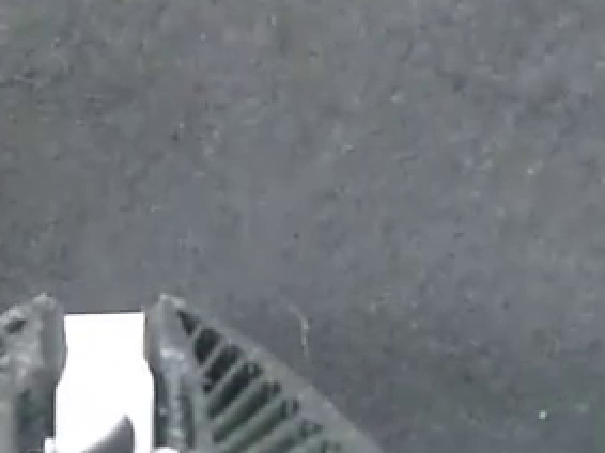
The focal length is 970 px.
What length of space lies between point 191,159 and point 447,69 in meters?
0.044

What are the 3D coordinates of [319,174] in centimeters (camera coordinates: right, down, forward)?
(0.3, -0.8, 15.8)

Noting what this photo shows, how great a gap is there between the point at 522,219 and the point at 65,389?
0.080m

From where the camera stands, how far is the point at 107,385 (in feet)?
0.390

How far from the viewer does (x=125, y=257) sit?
155 mm

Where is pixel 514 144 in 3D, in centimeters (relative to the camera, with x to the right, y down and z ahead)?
(3.3, -1.3, 16.1)

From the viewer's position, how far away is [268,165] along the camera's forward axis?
0.158 m

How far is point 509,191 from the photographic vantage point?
0.525 ft

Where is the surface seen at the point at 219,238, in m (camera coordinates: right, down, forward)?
(-0.013, 0.002, 0.156)

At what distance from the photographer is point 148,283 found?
15.5 centimetres

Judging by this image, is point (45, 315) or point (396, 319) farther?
point (396, 319)

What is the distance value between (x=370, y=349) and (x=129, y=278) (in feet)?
0.131

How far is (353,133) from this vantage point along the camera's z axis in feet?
0.523

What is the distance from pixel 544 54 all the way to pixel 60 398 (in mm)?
96

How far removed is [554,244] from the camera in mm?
160

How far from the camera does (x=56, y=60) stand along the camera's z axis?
0.157 metres

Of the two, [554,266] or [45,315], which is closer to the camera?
[45,315]

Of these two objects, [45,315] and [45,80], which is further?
[45,80]

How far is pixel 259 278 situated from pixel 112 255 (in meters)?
0.024

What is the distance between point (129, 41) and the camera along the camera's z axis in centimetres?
15.8
